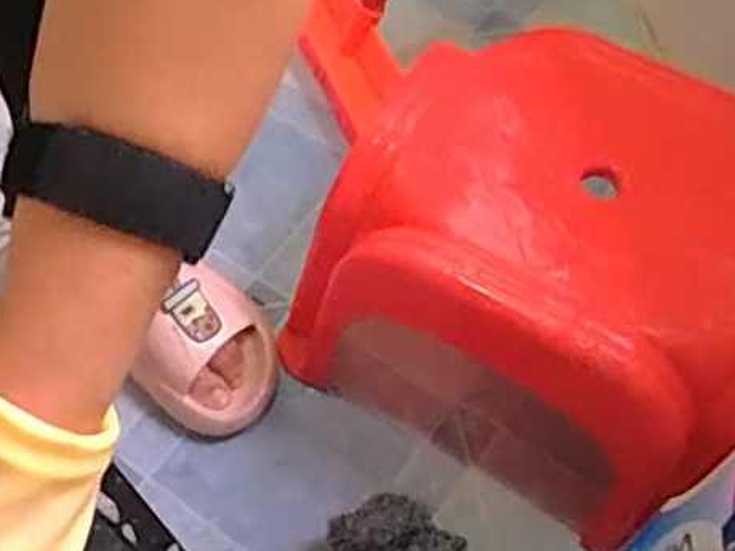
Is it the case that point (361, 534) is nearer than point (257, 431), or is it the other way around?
point (361, 534)

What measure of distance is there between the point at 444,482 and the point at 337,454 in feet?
0.300

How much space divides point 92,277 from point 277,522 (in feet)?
1.704

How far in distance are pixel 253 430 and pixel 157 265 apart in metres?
0.530

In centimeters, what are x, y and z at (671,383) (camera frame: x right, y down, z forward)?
(18.2, 7.0, 60.1)

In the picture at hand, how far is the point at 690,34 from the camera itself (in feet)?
3.347

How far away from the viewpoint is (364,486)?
76.0cm

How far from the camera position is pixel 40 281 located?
25.0 centimetres

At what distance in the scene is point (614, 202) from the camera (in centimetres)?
69.1

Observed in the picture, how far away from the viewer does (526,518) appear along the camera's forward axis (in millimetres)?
759

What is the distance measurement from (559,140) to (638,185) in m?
0.066

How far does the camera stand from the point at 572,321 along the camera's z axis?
622mm

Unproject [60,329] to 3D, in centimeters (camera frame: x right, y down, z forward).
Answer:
(-8.7, 1.5, 24.9)

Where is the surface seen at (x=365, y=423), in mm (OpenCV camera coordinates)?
(-5, 129, 792)

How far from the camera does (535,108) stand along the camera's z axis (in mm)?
730

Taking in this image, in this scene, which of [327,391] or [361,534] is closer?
[361,534]

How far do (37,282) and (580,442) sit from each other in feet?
2.029

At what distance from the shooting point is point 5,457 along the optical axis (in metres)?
0.244

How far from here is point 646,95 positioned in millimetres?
723

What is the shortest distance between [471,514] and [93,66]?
591mm
